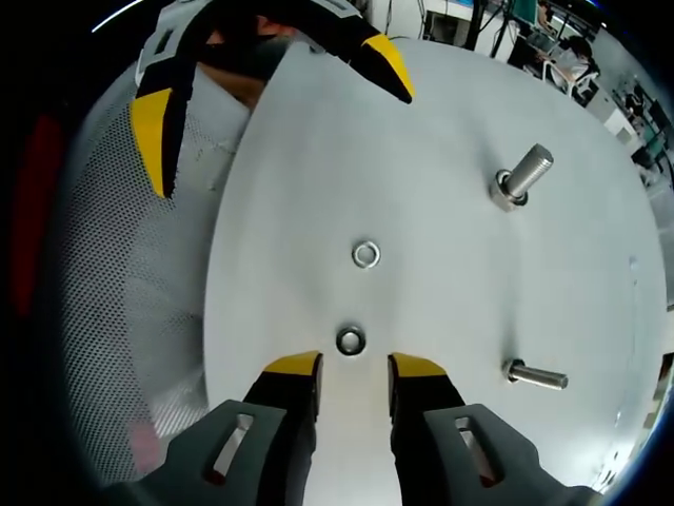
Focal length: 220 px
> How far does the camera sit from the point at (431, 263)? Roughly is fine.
Roughly 6 in
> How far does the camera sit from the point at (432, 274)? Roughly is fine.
Roughly 6 in
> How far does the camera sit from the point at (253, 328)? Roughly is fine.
Roughly 6 in
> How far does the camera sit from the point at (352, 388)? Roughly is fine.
Roughly 5 in
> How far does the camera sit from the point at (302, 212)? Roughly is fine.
Roughly 6 in
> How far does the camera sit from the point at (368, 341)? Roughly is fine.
Roughly 5 in
